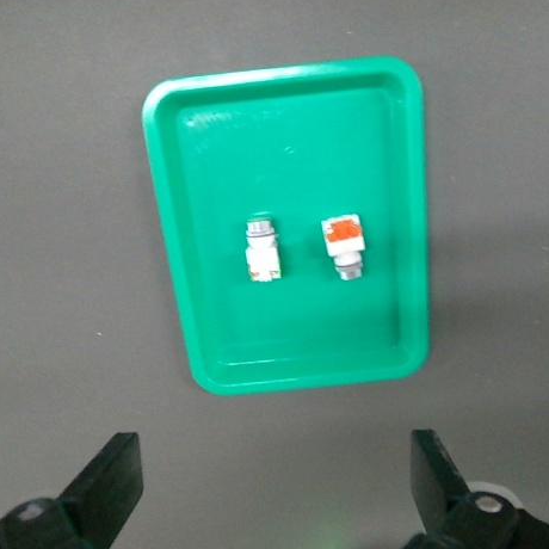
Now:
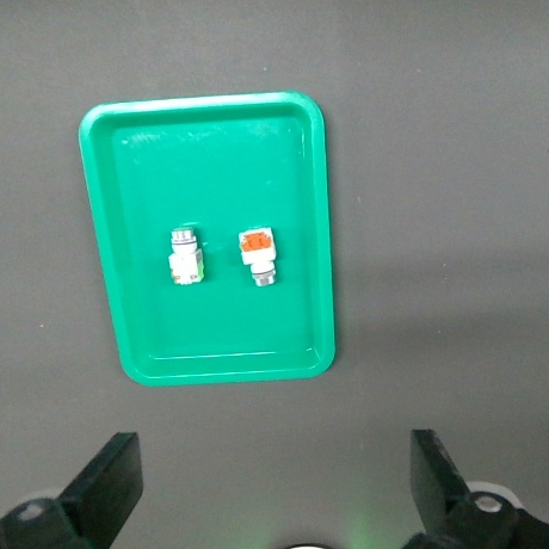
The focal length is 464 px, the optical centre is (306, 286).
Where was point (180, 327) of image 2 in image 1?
[254, 329]
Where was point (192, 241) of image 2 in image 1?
[271, 233]
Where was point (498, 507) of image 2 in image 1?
on the gripper
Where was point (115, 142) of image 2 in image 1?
[179, 124]
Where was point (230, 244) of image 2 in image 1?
[311, 234]
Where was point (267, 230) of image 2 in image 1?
[355, 217]
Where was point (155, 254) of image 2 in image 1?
[226, 249]
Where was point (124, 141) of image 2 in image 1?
[190, 122]
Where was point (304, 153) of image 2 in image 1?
[395, 128]
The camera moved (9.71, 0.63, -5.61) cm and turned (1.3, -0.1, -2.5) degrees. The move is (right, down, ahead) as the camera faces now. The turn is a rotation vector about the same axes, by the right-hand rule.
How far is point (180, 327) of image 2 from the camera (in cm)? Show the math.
Match in image 1: (254, 329)
Lens distortion: small
Corrected for the turn = (254, 329) rotated by (-1.3, 0.1, 2.5) degrees = (253, 337)
Parallax in x = 253 - 180 = 73 px
Pixels from centre = 253 - 306 = -53 px
Depth = (focal length * move right - pixels from centre * move ahead) / parallax = (464 * 9.71 - (-53) * (-5.61)) / 73 = (4505.44 - 297.33) / 73 = 4208.11 / 73 = 57.6 cm
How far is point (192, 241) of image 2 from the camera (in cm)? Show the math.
Match in image 1: (271, 233)
Lens distortion: small
Corrected for the turn = (271, 233) rotated by (-1.3, 0.1, 2.5) degrees = (274, 242)
Parallax in x = 274 - 192 = 82 px
Pixels from centre = 274 - 306 = -32 px
Depth = (focal length * move right - pixels from centre * move ahead) / parallax = (464 * 9.71 - (-32) * (-5.61)) / 82 = (4505.44 - 179.52) / 82 = 4325.92 / 82 = 52.8 cm
